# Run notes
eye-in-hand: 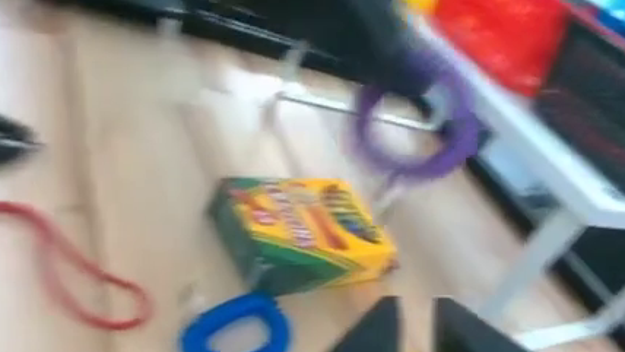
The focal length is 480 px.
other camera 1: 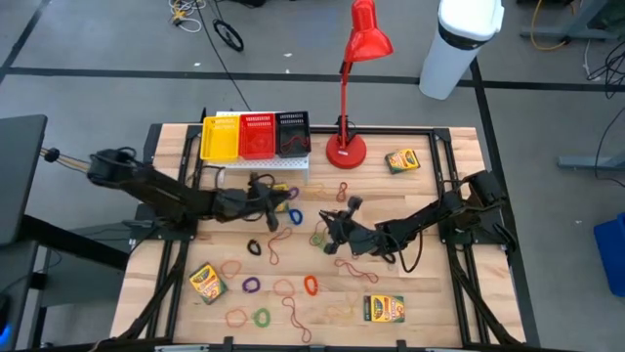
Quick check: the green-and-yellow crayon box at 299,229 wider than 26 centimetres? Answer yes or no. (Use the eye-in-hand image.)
No.
